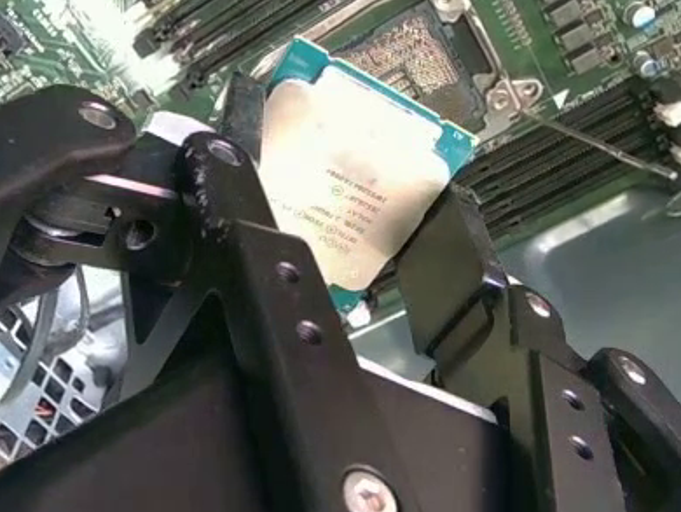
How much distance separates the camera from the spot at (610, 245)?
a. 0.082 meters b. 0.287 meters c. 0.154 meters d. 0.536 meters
b.
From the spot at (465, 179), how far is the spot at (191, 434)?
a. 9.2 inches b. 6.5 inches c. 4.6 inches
a.
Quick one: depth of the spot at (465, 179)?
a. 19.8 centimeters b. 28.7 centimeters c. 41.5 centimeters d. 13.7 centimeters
b.
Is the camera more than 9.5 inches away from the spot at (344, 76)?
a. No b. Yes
a.
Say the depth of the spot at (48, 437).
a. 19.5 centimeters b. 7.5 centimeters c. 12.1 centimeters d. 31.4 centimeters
d.
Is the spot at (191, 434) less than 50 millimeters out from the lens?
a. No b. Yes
a.
